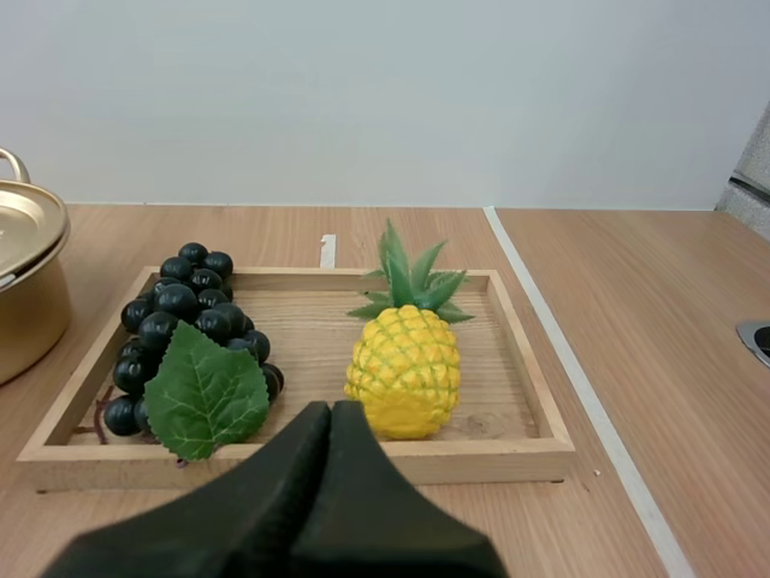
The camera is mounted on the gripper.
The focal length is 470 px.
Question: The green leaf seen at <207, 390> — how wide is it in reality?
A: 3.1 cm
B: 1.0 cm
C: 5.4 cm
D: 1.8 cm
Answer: C

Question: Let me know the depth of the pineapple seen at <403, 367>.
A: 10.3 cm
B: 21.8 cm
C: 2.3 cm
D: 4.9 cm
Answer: B

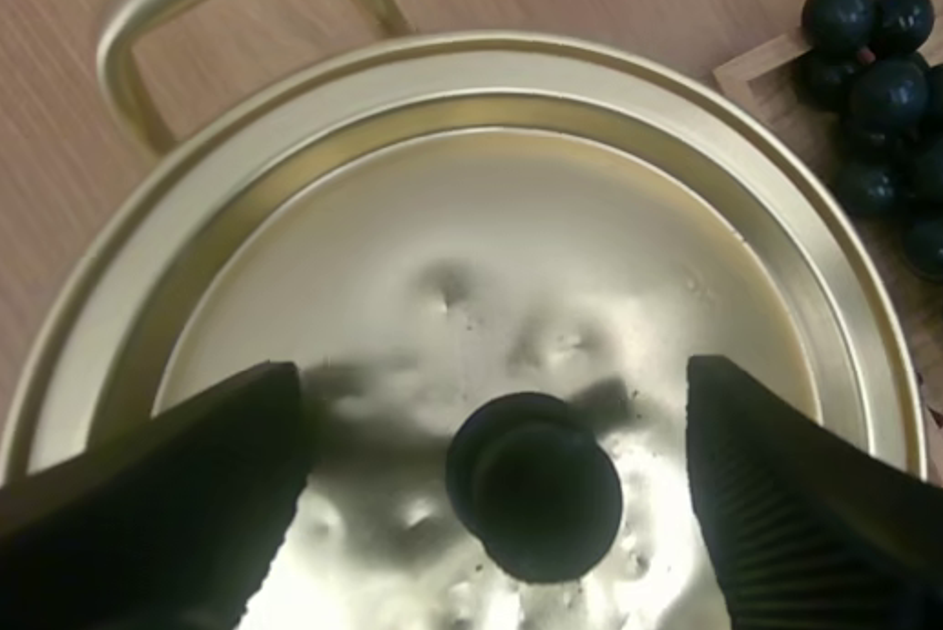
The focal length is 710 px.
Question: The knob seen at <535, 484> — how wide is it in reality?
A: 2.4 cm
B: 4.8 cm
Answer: A

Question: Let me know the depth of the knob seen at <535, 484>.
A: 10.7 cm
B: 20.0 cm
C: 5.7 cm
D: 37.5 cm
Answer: A

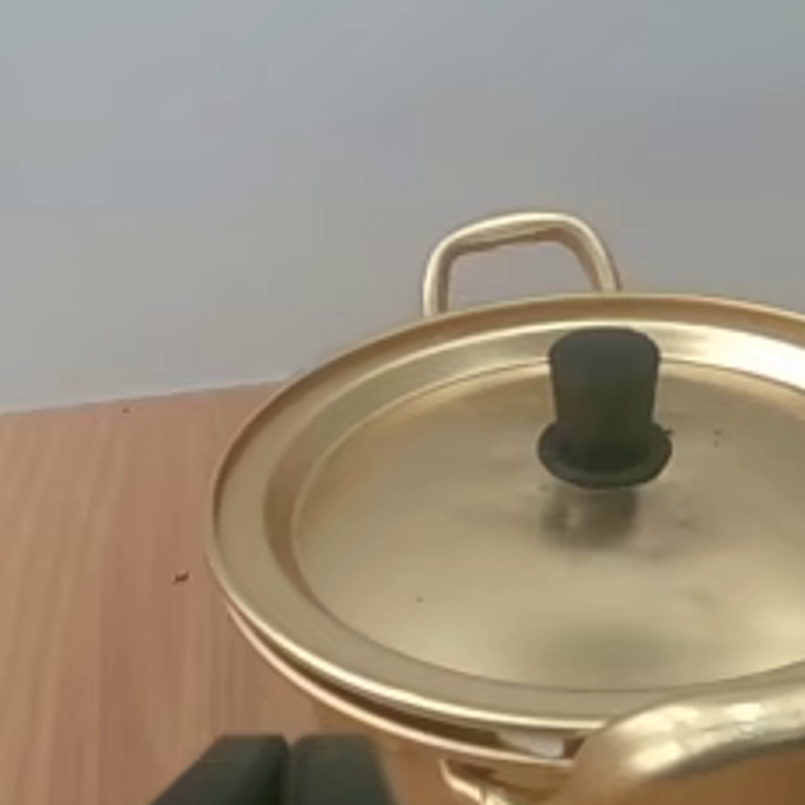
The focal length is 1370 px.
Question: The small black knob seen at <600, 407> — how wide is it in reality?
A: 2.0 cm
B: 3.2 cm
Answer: A

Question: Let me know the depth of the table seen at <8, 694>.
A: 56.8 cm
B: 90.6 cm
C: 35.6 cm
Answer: C

